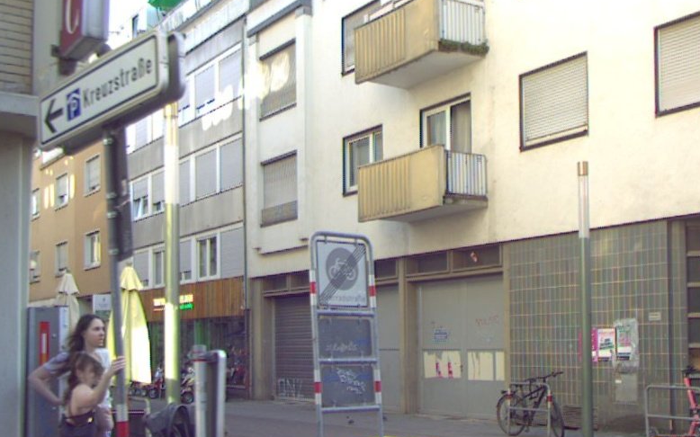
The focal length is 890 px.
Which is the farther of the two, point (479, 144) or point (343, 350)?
point (479, 144)

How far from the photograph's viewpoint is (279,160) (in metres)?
26.2

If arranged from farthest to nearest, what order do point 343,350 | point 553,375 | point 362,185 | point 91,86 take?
point 362,185
point 553,375
point 343,350
point 91,86

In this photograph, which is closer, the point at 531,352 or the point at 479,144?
the point at 531,352

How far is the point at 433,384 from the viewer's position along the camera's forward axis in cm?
2077

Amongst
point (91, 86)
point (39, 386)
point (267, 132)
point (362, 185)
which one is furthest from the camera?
point (267, 132)

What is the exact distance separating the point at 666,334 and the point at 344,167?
10613 millimetres

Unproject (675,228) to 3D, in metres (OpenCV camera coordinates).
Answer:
(5.60, 0.19, 15.56)

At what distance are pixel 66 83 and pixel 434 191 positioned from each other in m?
13.3

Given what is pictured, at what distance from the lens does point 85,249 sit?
4109 cm

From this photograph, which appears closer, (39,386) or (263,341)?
(39,386)

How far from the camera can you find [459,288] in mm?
20275

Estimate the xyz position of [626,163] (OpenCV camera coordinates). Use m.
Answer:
(4.91, -0.91, 16.16)

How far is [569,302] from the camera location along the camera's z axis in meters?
17.1

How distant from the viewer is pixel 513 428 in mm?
15989

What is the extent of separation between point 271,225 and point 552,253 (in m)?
10.7

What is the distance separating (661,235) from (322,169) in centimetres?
1075

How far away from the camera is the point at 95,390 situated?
17.2 ft

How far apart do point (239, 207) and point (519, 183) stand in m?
12.0

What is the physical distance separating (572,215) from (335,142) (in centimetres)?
1018

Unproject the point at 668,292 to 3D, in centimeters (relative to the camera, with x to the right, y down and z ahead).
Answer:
(549, 125, 1551)

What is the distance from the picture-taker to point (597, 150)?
1669 centimetres

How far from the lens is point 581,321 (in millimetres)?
14445
